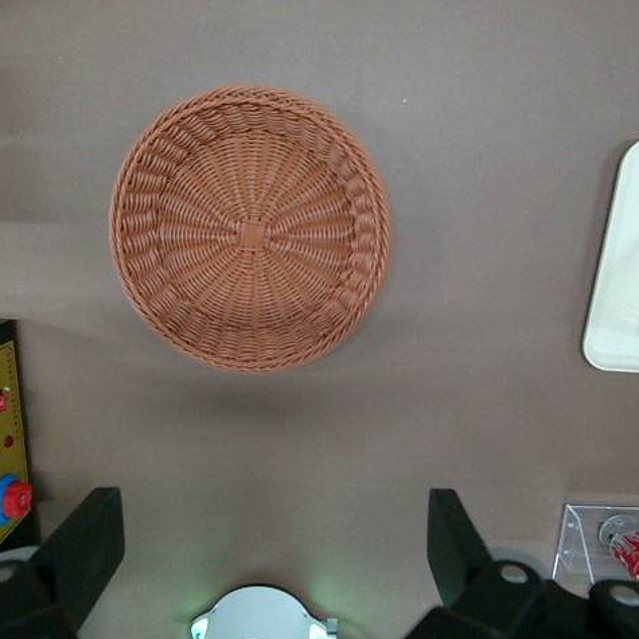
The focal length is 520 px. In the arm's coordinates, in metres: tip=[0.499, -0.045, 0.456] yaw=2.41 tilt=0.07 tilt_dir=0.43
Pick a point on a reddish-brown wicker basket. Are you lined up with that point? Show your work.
Reddish-brown wicker basket: pixel (250, 229)
Spot straight below the gripper: (315, 288)
Gap right in the image ≈ -0.071 m
Gap up in the image ≈ 0.067 m
Image right, in the arm's axes = (cos(yaw), sin(yaw)) = (cos(2.41), sin(2.41)) = (-0.744, 0.668)
Image up, in the arm's axes = (-sin(yaw), cos(yaw)) = (-0.668, -0.744)
Move = gap right × image right + gap up × image up = -0.071 × (-0.744, 0.668) + 0.067 × (-0.668, -0.744) = (0.008, -0.097) m
Target = tip + move = (0.499, -0.045) + (0.008, -0.097) = (0.507, -0.142) m
Length of the move = √(0.008² + (-0.097)²) = 0.097 m
Lined up (within 0.02 m)? 0.097 ≥ 0.02, so no
